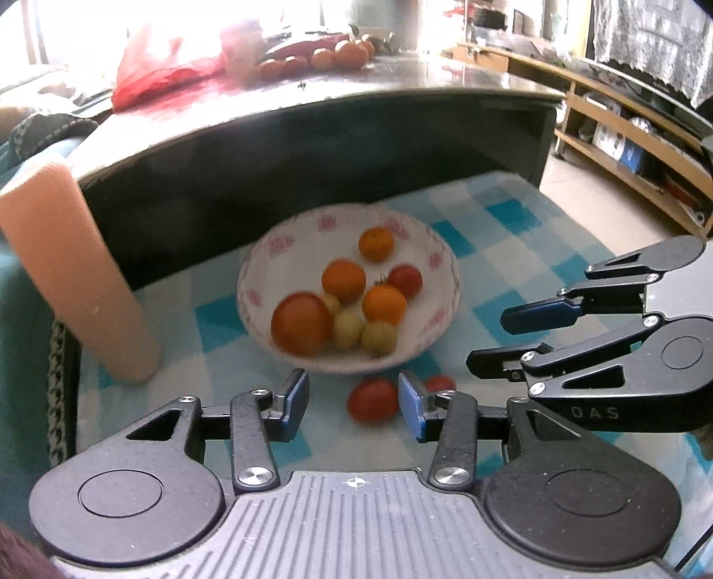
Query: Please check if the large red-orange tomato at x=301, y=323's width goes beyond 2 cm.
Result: yes
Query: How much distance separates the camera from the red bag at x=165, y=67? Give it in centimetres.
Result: 44.5 cm
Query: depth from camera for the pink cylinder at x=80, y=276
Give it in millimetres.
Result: 152 mm
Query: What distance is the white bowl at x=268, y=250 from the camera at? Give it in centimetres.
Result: 29.4 cm
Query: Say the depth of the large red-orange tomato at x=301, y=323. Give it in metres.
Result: 0.213 m
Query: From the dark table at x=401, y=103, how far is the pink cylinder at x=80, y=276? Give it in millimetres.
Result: 299 mm
